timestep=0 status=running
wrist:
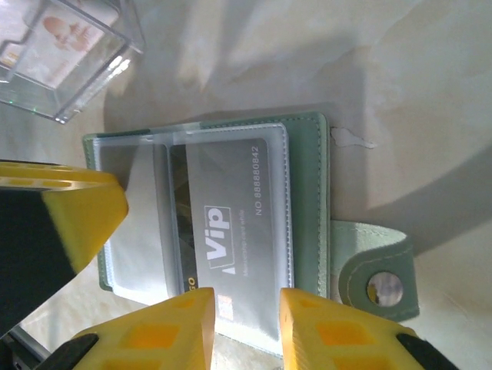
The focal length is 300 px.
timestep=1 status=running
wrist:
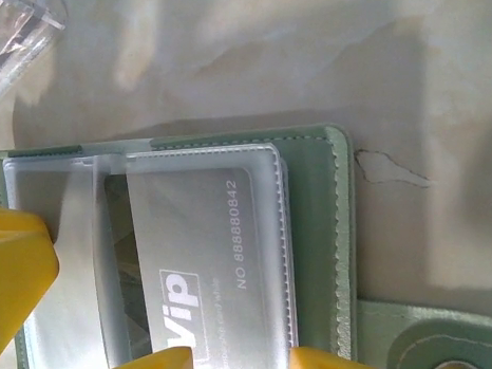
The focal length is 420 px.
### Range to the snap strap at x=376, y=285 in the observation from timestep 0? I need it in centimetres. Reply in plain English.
It's roughly 10 cm from the lens.

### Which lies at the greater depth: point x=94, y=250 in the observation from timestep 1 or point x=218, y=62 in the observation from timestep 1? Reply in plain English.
It would be point x=94, y=250 in the observation from timestep 1.

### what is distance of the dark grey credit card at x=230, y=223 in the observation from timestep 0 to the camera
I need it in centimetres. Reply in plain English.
It's about 13 cm away.

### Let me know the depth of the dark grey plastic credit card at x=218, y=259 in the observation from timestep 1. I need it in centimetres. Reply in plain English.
About 11 cm from the camera.

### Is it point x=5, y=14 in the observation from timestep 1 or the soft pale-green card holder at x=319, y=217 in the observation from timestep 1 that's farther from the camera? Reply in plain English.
The farther one is point x=5, y=14 in the observation from timestep 1.

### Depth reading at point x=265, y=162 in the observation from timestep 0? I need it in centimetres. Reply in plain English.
About 12 cm from the camera.

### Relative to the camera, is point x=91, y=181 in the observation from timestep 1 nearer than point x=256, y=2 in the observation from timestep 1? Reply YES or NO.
NO

